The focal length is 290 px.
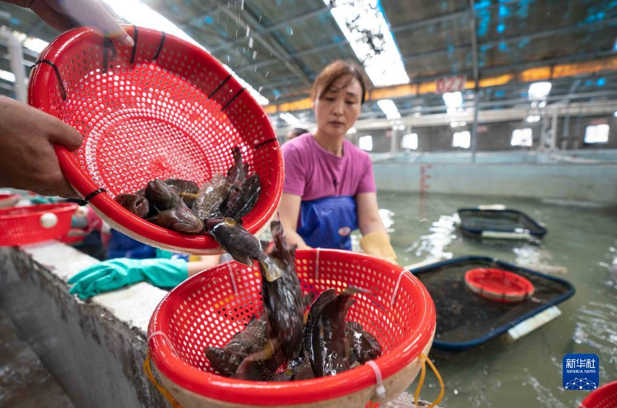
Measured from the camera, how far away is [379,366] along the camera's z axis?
60cm

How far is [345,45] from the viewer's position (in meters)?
9.67

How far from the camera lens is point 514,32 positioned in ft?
29.6

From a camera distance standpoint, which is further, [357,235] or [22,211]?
[357,235]

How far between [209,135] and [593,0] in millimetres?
10590

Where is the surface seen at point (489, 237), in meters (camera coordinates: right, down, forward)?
(3.27, 0.61, 5.15)

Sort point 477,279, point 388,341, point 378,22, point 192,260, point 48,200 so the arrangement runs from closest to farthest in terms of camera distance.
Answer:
point 388,341 < point 192,260 < point 477,279 < point 48,200 < point 378,22

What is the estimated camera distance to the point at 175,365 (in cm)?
63

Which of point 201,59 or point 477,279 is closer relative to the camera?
point 201,59

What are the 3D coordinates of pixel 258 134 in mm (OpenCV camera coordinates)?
(-256, -357, 1457)

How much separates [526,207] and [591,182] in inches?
99.9

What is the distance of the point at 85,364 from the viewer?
1829mm

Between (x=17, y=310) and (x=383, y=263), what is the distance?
154 inches

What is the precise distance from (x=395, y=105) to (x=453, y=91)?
7.14 meters

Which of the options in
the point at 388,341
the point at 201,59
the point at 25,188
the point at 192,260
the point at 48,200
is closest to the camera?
the point at 25,188

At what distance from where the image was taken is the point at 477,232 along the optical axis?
5.23 metres

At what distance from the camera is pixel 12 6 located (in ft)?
21.1

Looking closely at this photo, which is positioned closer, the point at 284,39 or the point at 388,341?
the point at 388,341

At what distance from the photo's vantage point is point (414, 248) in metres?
5.10

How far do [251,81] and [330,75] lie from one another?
11543mm

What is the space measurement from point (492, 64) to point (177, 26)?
38.2ft

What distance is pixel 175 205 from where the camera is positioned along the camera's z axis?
110 cm

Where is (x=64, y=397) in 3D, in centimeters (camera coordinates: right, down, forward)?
(-200, 159, 234)
